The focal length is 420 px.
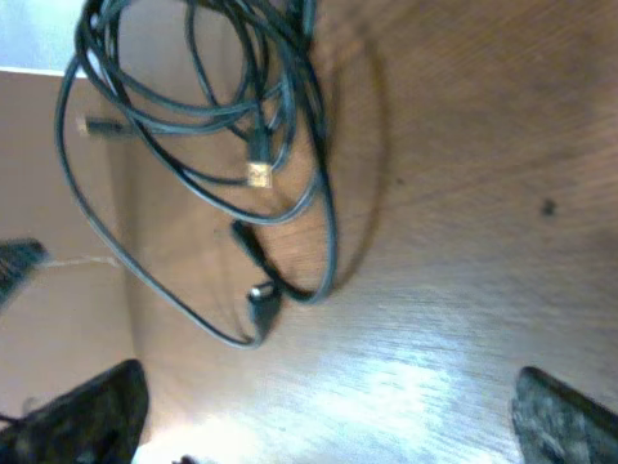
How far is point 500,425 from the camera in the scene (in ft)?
0.47

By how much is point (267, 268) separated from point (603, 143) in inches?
8.59

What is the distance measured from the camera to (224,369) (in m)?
0.41

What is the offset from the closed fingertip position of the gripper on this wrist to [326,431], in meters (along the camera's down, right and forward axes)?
(0.084, 0.005, 0.153)

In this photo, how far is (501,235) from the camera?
0.440 feet

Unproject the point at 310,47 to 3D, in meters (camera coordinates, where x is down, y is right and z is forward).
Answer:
(-0.098, 0.001, 0.220)

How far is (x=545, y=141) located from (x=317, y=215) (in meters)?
0.13

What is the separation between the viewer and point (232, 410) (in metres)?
0.40

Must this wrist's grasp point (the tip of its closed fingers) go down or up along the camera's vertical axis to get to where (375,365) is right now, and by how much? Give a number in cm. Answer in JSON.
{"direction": "down", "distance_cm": 3.0}

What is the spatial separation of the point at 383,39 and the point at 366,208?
0.239 feet

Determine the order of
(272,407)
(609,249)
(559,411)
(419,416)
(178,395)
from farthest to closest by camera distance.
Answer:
(178,395) > (272,407) > (419,416) > (609,249) > (559,411)

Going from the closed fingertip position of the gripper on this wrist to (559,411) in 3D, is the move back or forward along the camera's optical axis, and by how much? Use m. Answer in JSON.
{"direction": "back", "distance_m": 0.021}

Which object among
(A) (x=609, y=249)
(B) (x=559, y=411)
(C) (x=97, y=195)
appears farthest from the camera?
(C) (x=97, y=195)

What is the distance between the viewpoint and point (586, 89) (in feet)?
0.35

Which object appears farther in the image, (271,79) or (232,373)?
(232,373)

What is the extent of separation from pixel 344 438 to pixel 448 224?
14.5 centimetres

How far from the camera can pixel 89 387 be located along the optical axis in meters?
0.08

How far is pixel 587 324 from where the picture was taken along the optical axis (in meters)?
0.11

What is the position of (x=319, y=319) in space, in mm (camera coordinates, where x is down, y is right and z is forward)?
(50, 7, 241)

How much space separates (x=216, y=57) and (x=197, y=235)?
0.575ft

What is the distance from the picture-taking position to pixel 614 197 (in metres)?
0.10

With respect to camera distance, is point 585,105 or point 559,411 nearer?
point 559,411

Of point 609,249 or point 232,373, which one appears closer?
point 609,249

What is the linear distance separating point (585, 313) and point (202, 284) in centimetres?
37.3

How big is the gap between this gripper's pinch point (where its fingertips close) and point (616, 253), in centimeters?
8.2

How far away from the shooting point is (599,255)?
0.11 metres

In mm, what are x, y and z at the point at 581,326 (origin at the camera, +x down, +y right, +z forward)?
(27, 78, 115)
